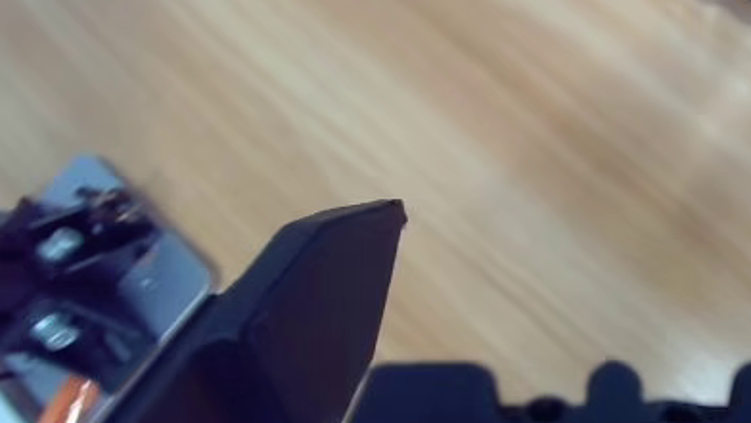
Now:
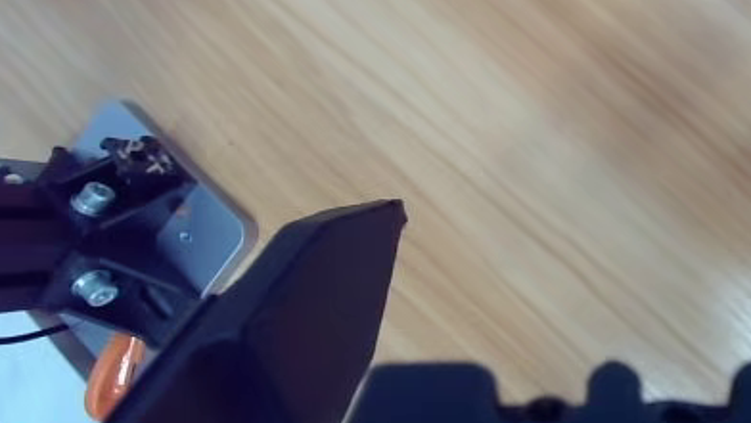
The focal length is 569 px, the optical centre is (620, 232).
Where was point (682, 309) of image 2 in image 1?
[628, 347]
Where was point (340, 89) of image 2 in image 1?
[312, 149]
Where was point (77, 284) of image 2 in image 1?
[38, 326]
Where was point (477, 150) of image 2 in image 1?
[441, 205]
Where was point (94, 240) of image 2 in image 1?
[58, 284]
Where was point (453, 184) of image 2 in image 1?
[416, 236]
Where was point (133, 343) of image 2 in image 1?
[84, 390]
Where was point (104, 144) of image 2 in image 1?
[77, 193]
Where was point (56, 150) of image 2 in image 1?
[23, 200]
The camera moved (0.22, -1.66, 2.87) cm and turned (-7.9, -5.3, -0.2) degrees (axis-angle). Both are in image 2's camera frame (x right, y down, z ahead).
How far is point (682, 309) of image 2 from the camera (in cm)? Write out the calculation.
Same point in image 1: (628, 347)
Lens distortion: small
Without the rotation = (628, 347) rotated by (7.9, 5.3, 0.2) degrees = (680, 268)
Shift in y = 268 - 309 = -41 px
Pixels from centre = 268 - 232 = 36 px
Depth = (focal length * move down - pixels from centre * move ahead) / shift = (569 * (-1.66) - 36 * 2.87) / (-41) = (-944.54 - 103.32) / (-41) = -1047.86 / (-41) = 25.6 cm
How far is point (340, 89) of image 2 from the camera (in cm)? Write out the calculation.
Same point in image 1: (312, 149)
Lens distortion: small
Without the rotation = (312, 149) rotated by (7.9, 5.3, 0.2) degrees = (370, 71)
Shift in x = 370 - 340 = 30 px
Pixels from centre = 370 - 620 = -250 px
Depth = (focal length * move right - pixels from centre * move ahead) / shift = (569 * 0.22 - (-250) * 2.87) / 30 = (125.18 - (-717.5)) / 30 = 842.68 / 30 = 28.1 cm
